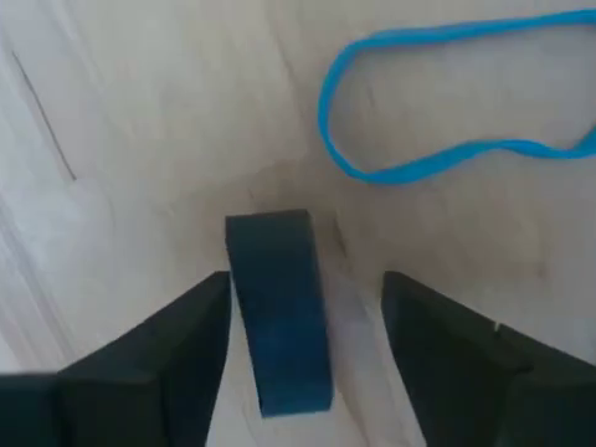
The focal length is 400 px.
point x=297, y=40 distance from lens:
9.5 cm
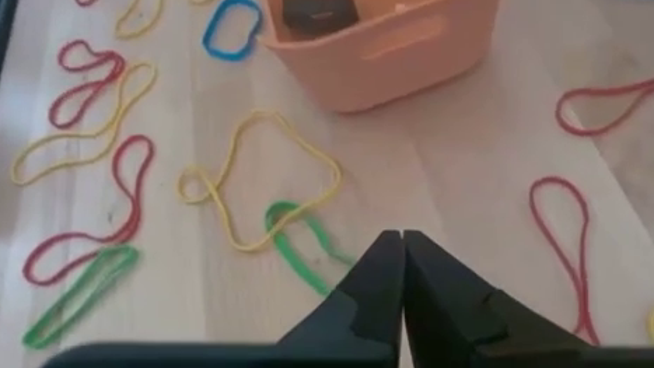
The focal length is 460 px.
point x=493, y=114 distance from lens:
26.6 cm
